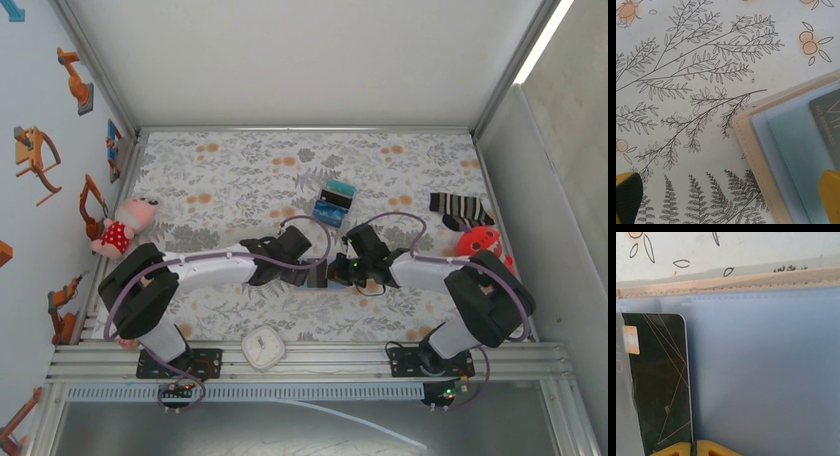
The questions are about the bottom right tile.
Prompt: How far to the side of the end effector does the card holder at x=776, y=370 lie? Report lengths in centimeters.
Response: It's 2.4 cm to the right.

